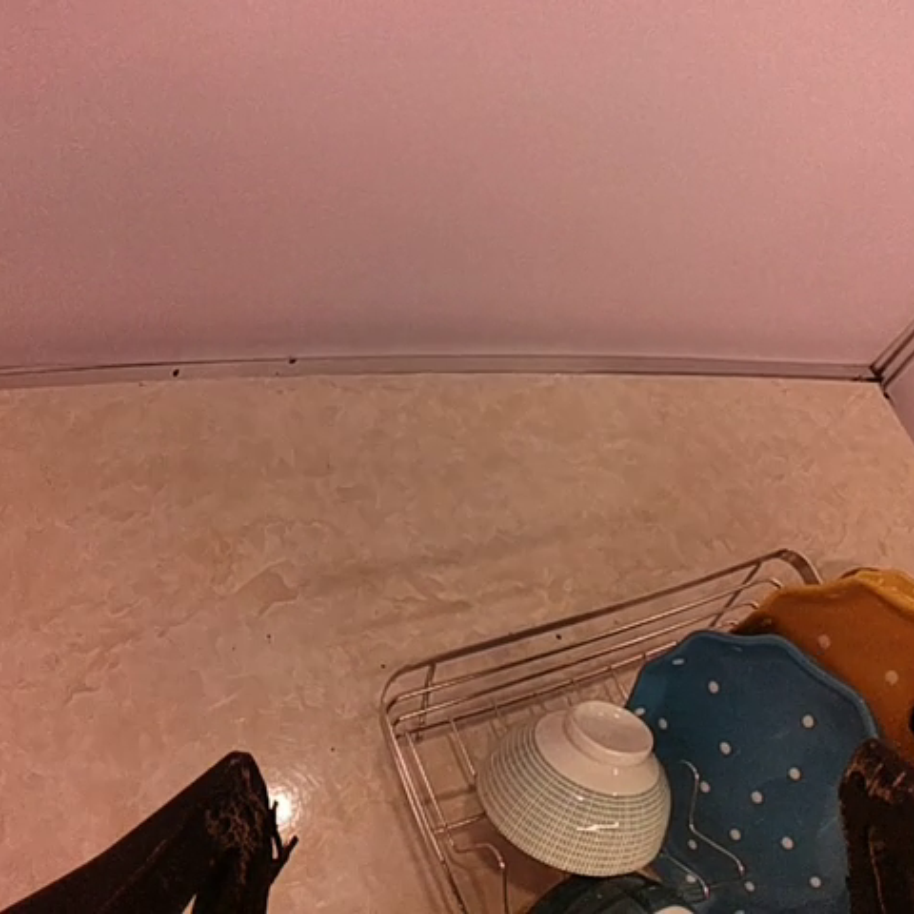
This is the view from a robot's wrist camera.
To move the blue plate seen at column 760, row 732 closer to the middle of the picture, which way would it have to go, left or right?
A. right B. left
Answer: B
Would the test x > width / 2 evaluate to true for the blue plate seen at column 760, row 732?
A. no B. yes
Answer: B
